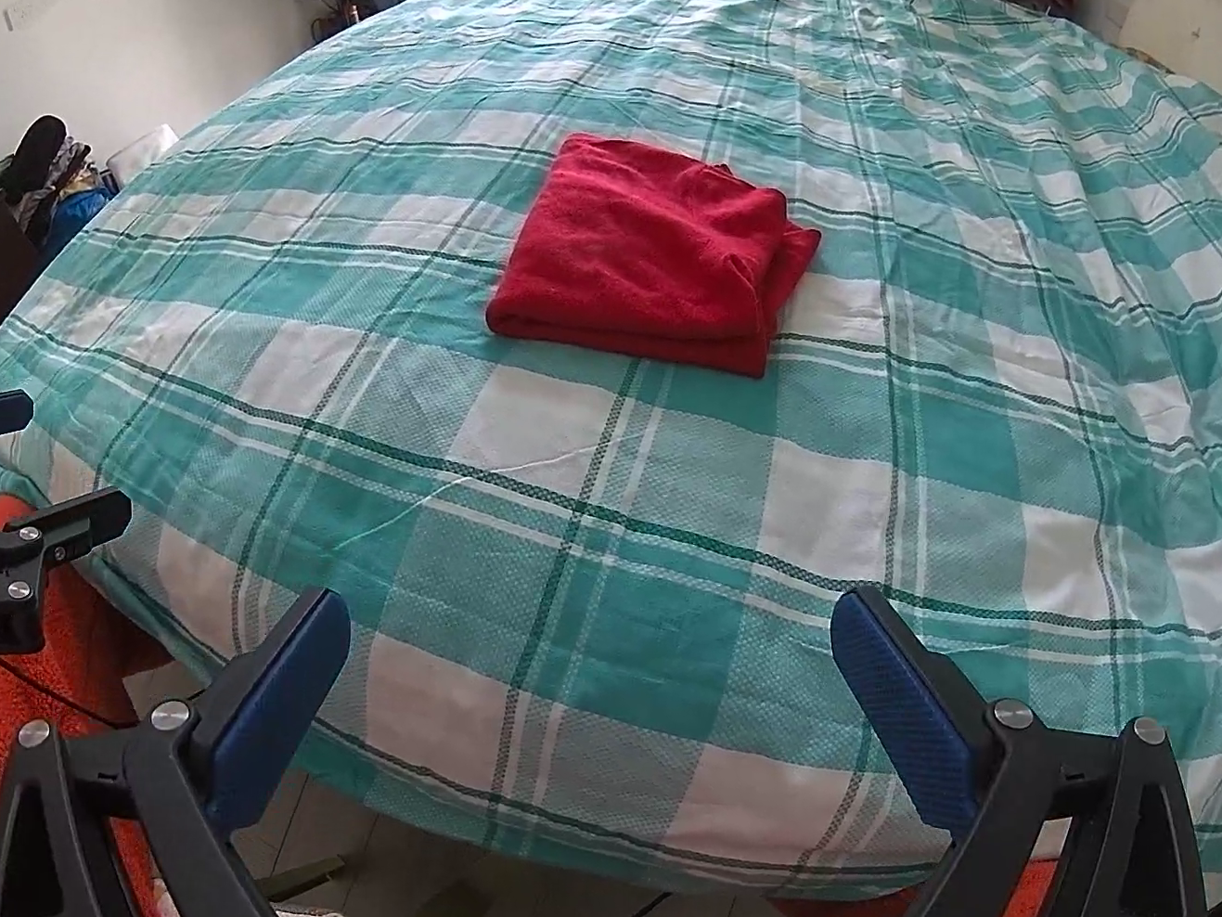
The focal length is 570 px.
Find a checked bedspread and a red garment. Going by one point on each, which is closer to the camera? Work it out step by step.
Checked bedspread: at (950, 393), depth ≈ 33.0 cm
Red garment: at (653, 267), depth ≈ 36.4 cm
Comparison: 33.0 < 36.4
Answer: checked bedspread
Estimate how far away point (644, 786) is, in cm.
22.9
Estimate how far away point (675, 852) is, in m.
0.23
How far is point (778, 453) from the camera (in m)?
0.31
